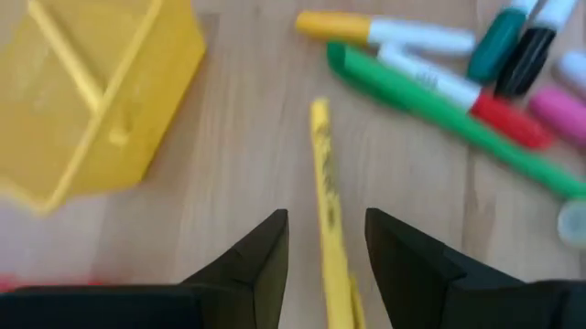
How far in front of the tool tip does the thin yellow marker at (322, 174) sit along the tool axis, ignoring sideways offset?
38 mm
